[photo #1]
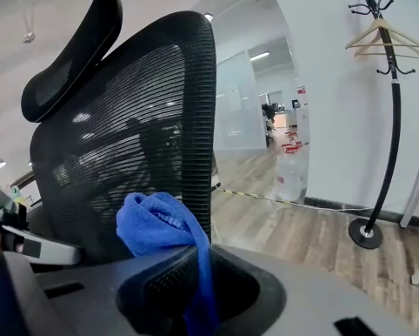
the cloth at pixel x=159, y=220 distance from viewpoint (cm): 10.1
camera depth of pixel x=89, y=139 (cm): 16.3
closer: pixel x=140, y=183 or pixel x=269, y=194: pixel x=140, y=183
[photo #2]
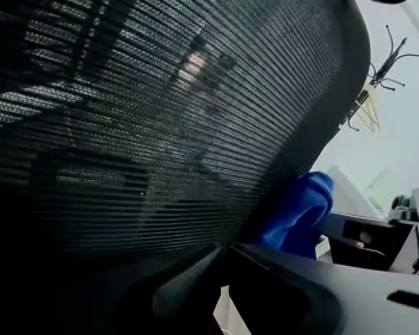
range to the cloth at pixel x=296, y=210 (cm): 19.1
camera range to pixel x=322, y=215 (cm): 18.6
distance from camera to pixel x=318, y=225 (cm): 18.9
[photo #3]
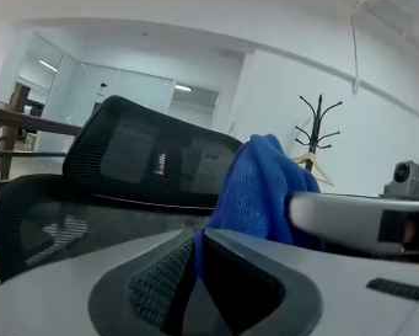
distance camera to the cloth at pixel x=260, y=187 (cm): 12.2
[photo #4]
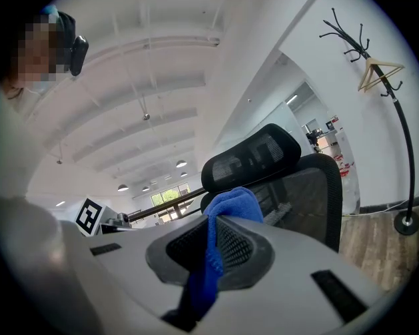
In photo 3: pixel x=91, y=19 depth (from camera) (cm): 140.1
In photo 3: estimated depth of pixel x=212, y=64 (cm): 296.1
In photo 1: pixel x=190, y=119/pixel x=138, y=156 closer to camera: pixel x=190, y=119
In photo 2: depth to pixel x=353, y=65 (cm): 18.0
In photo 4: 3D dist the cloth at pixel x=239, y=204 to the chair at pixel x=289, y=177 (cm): 25.6
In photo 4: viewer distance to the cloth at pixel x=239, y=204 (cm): 10.8
